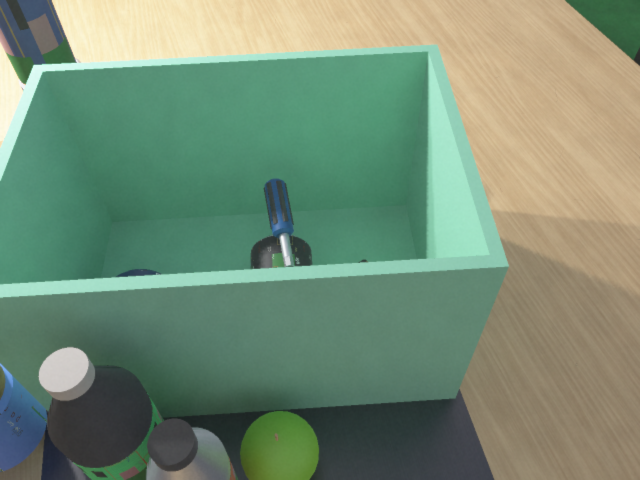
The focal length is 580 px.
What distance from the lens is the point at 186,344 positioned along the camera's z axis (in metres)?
0.450

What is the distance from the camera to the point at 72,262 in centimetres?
58.1

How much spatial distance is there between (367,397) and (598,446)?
21.6 centimetres

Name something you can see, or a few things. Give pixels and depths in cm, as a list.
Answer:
- screwdriver (280,216): 58.7 cm

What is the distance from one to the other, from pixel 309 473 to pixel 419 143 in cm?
34.2

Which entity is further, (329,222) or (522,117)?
(522,117)

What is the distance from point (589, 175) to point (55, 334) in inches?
25.53

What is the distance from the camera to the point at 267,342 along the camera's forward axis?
1.494ft

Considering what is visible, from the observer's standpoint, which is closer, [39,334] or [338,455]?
[39,334]

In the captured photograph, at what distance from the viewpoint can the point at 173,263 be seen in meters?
0.669

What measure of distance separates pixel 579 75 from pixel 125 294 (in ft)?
2.525

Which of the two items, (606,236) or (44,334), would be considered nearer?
(44,334)

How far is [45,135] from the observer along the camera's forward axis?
1.760ft

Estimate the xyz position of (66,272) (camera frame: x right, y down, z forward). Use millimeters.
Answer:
(-246, 32, 565)

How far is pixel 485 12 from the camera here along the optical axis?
991 mm

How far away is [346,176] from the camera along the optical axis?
67.2 centimetres

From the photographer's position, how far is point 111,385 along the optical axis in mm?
391

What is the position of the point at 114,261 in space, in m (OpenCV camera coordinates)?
(-0.237, 0.025, 0.672)
